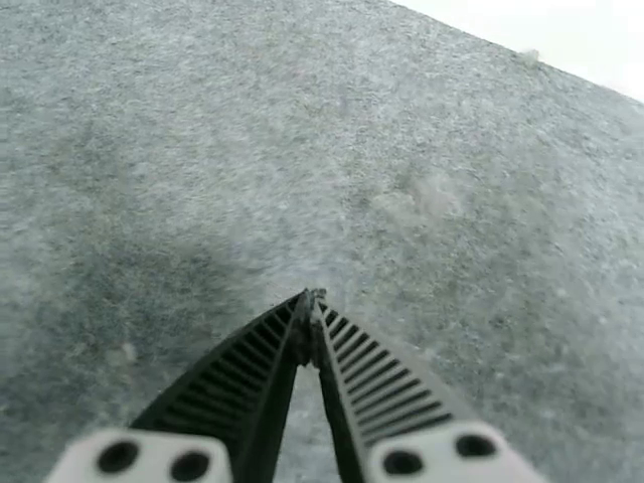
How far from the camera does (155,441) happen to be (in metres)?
0.075

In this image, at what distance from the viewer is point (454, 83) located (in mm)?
294

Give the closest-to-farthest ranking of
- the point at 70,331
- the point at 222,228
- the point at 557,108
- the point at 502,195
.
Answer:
1. the point at 70,331
2. the point at 222,228
3. the point at 502,195
4. the point at 557,108

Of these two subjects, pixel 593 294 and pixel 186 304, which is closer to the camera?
pixel 186 304

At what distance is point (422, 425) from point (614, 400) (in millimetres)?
161

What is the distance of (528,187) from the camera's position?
0.255 metres

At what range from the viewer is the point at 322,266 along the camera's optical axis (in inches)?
8.34

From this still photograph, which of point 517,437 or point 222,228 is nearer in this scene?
point 517,437

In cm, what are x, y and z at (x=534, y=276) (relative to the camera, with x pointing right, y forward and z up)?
(10.5, 22.4, -1.7)

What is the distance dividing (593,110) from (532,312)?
166mm

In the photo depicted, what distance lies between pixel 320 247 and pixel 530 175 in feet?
0.439

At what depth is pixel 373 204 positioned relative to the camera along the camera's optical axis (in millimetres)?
234

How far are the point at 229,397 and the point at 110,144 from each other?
18.5cm

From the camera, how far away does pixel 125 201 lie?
216mm

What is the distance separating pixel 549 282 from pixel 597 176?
87 millimetres

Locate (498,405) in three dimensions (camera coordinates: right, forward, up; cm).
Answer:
(7.3, 18.9, -6.7)

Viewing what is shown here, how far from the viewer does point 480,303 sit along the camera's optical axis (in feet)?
0.698

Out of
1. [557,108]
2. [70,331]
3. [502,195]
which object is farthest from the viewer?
[557,108]

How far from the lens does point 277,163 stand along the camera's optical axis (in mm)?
240

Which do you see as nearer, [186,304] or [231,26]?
[186,304]

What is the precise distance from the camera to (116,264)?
19.9 centimetres

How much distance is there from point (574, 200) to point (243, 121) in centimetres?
19.0

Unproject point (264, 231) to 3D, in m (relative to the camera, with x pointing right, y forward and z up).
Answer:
(-0.028, 0.217, 0.005)
